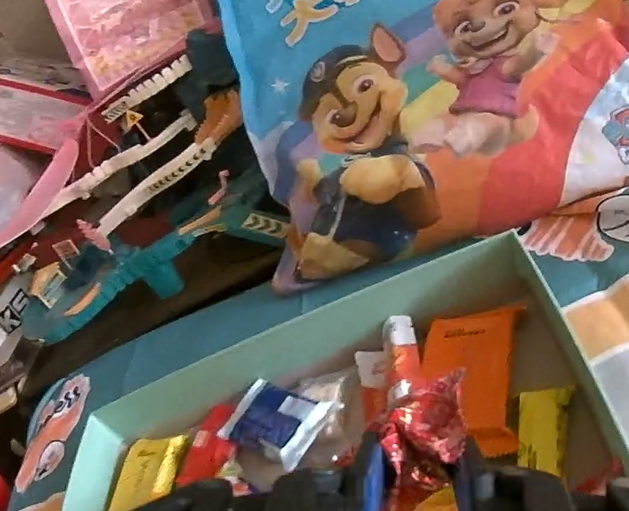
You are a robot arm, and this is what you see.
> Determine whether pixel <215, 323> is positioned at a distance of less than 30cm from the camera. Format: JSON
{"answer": false}
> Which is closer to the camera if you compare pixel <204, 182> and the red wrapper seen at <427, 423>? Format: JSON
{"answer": "red wrapper seen at <427, 423>"}
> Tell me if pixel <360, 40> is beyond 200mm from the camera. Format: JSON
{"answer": true}
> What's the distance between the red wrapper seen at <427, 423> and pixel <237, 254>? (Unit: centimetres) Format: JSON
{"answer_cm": 47.4}
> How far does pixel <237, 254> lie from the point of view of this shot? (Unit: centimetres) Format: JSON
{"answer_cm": 59.4}
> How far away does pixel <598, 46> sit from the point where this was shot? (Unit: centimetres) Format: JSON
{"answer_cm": 34.3}
